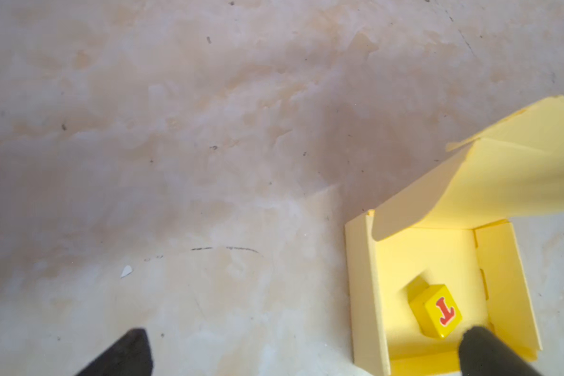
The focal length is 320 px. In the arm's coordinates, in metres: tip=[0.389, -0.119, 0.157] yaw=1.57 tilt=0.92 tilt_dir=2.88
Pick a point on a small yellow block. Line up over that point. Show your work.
Small yellow block: at (435, 309)
Where the gripper would land: (234, 330)
Error right in the image ≈ 0.158 m
Error up in the image ≈ 0.012 m
Image right, in the arm's axes = (cos(yaw), sin(yaw)) = (cos(1.57), sin(1.57)) = (0.001, 1.000)
Image up, in the arm's axes = (-sin(yaw), cos(yaw)) = (-1.000, 0.001)
Move = error right × image right + error up × image up = 0.158 × (0.001, 1.000) + 0.012 × (-1.000, 0.001) = (-0.012, 0.158) m
Goal = tip + move = (0.389, -0.119) + (-0.012, 0.158) = (0.377, 0.039) m
Distance to move = √((-0.012)² + 0.158²) = 0.158 m
Lined up before moving (within 0.02 m)? 0.158 ≥ 0.02, so no
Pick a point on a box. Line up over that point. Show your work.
Box: at (562, 154)
Where the gripper would land: (234, 330)
Error right in the image ≈ 0.145 m
Error up in the image ≈ 0.081 m
Image right, in the arm's axes = (cos(yaw), sin(yaw)) = (cos(1.57), sin(1.57)) = (0.001, 1.000)
Image up, in the arm's axes = (-sin(yaw), cos(yaw)) = (-1.000, 0.001)
Move = error right × image right + error up × image up = 0.145 × (0.001, 1.000) + 0.081 × (-1.000, 0.001) = (-0.081, 0.145) m
Goal = tip + move = (0.389, -0.119) + (-0.081, 0.145) = (0.308, 0.026) m
Distance to move = √((-0.081)² + 0.145²) = 0.166 m
Lined up before moving (within 0.02 m)? 0.166 ≥ 0.02, so no
